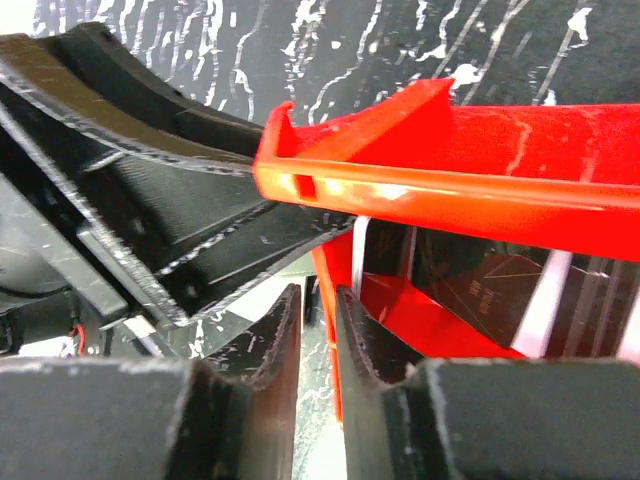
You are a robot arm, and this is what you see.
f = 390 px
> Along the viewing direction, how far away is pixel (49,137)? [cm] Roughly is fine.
Close to 11 cm.
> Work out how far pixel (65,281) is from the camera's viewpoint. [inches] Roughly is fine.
6 in.
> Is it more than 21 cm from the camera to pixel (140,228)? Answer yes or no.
No.
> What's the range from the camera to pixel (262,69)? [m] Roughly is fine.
Looks like 0.27 m.
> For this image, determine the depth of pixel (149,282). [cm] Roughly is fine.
Somewhere near 13 cm.
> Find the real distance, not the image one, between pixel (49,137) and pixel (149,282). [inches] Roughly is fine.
Roughly 2 in in a straight line.
